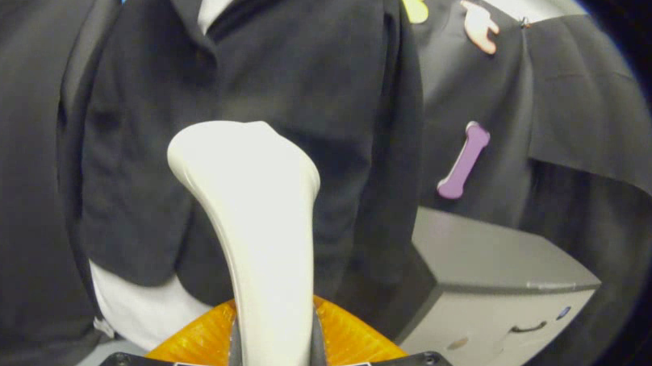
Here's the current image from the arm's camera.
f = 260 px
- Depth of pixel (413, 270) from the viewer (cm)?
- Roughly 28.5 centimetres.
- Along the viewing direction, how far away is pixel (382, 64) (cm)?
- Pixel (382, 64) sits about 25.6 centimetres away.
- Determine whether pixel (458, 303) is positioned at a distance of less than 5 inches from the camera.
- no
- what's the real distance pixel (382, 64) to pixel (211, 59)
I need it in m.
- They're about 0.183 metres apart.
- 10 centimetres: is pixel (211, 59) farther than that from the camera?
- yes
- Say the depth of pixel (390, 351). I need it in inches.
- Close to 3.1 inches.
